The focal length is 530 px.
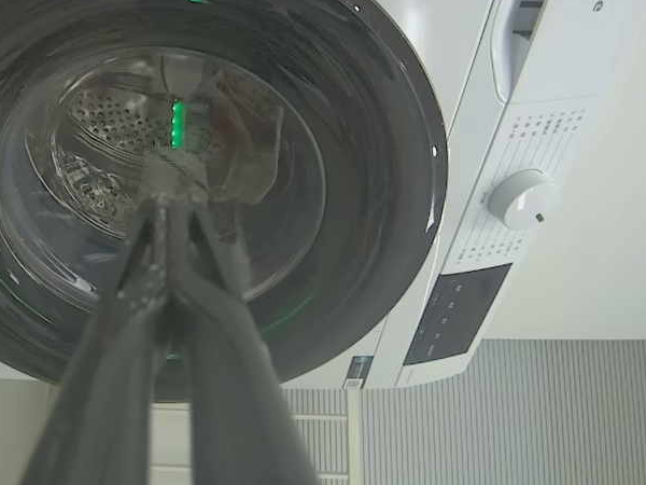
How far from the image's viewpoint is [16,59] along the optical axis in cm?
34.4

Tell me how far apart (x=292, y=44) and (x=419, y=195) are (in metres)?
0.16

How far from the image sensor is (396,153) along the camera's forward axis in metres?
0.44

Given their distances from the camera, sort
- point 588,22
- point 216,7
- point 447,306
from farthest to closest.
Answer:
point 447,306 > point 588,22 > point 216,7

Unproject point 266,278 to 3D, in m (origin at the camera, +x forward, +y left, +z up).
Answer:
(0.547, 0.057, -0.036)

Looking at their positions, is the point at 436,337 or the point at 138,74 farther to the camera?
the point at 436,337

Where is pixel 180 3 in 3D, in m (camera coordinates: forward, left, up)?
(0.341, 0.095, 0.166)

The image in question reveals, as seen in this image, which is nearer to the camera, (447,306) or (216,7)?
(216,7)

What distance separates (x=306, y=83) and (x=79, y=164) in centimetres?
23.6

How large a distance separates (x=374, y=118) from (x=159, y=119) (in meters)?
0.18

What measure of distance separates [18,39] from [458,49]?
0.33 m

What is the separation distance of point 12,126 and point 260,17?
0.23m

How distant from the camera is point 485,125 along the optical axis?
48.8 centimetres

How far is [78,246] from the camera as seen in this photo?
517mm

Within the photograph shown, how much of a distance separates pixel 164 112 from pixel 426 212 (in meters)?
0.24

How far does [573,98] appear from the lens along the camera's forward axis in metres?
0.50

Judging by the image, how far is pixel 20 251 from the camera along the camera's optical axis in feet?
1.54

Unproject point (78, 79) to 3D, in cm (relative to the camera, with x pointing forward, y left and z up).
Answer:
(39.1, 19.7, 13.3)

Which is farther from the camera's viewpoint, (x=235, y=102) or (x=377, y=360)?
(x=377, y=360)

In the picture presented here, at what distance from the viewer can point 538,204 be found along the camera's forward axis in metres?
0.54

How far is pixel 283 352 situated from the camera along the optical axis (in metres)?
0.56

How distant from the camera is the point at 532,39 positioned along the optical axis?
17.56 inches

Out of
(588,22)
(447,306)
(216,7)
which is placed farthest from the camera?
(447,306)
